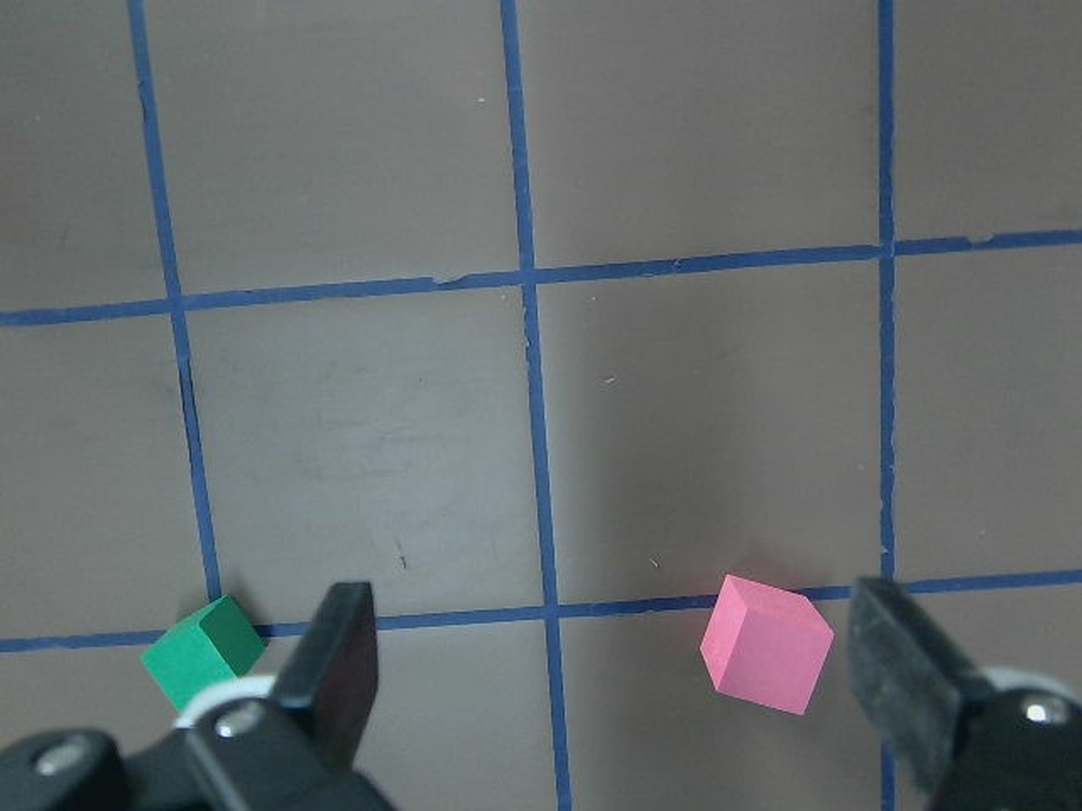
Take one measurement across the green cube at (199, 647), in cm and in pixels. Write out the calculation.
Physical size ≈ 5.1 cm
Edge pixels: (181, 621), (223, 680)
Size in pixels = √((223 - 181)² + (680 - 621)²) = 72 px
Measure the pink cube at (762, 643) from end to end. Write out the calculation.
Physical size ≈ 7.9 cm
Edge pixels: (709, 626), (823, 664)
Size in pixels = √((823 - 709)² + (664 - 626)²) = 120 px
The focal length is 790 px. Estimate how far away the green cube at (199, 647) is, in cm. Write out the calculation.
Distance from the camera = focal length × physical size / size in pixels = 790 × 5.1 / 72 = 56.0 cm
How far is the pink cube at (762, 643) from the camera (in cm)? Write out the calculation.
Distance from the camera = focal length × physical size / size in pixels = 790 × 7.9 / 120 = 52.0 cm
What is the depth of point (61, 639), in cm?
57.1
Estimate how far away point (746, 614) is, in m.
0.494
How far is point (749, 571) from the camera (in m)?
0.560
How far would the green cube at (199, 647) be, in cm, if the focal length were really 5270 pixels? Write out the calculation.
Distance from the camera = focal length × physical size / size in pixels = 5270 × 5.1 / 72 = 373.3 cm
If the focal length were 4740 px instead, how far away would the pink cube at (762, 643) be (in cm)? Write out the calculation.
Distance from the camera = focal length × physical size / size in pixels = 4740 × 7.9 / 120 = 312.1 cm
